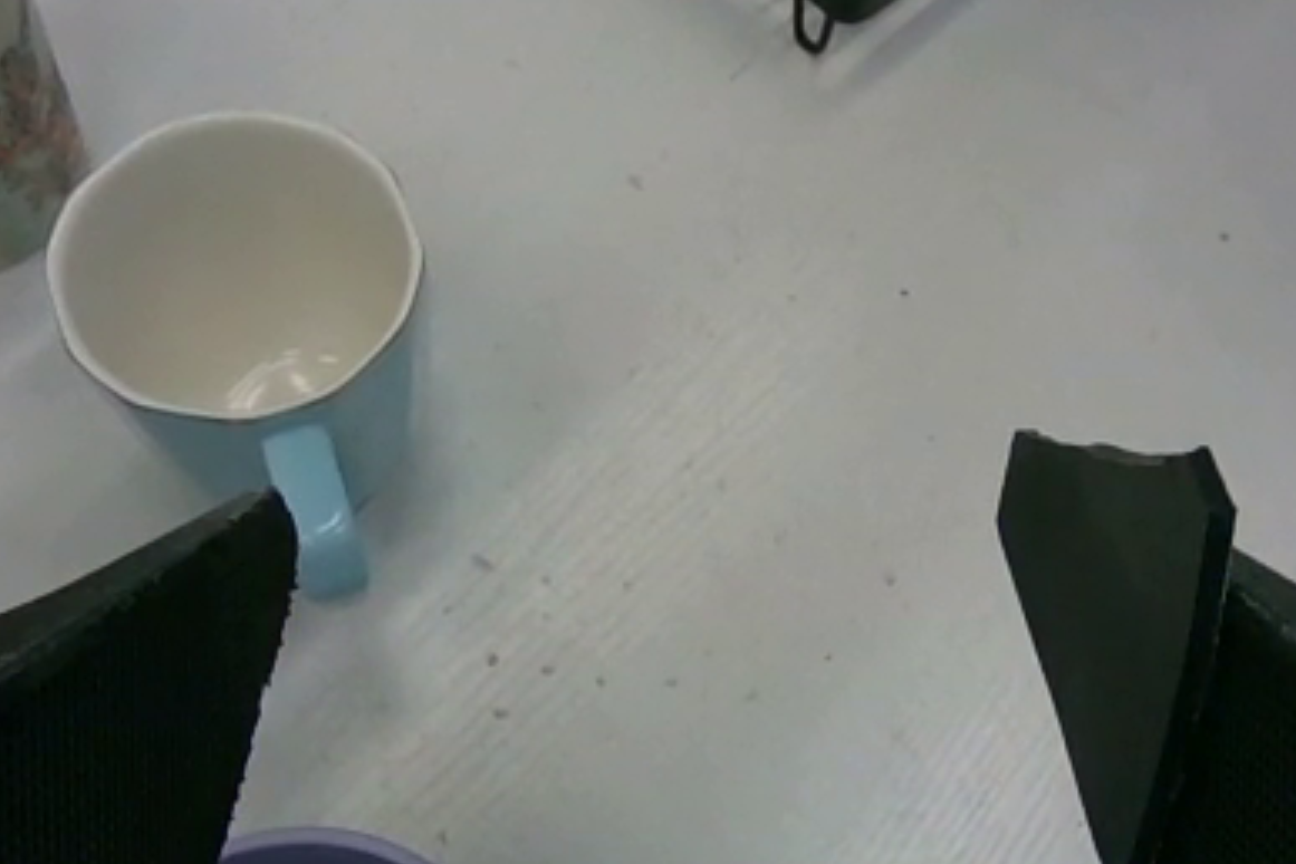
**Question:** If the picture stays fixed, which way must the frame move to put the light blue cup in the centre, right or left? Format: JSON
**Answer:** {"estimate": "left"}

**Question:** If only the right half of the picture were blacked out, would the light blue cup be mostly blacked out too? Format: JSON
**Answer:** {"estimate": "no"}

